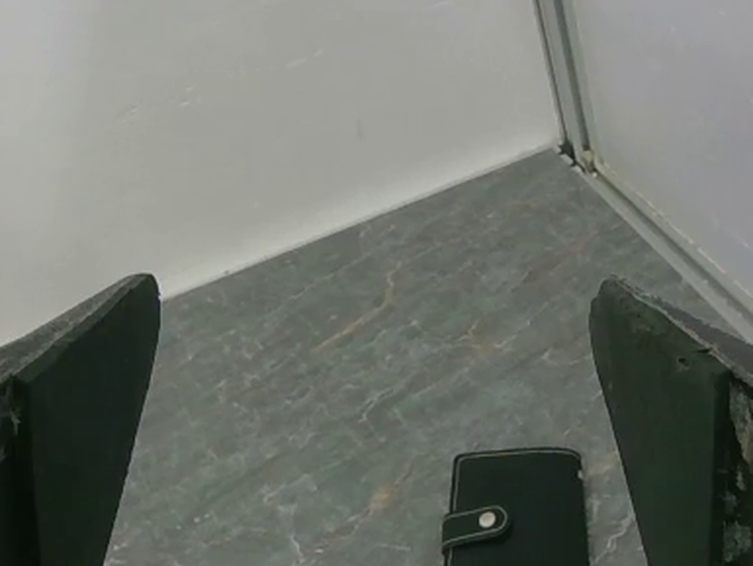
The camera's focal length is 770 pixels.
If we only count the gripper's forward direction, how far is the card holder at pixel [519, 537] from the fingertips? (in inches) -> 1.7
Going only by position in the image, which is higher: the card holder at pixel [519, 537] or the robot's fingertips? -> the robot's fingertips
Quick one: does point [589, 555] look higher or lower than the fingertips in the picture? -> lower
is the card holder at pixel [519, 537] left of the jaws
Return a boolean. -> false
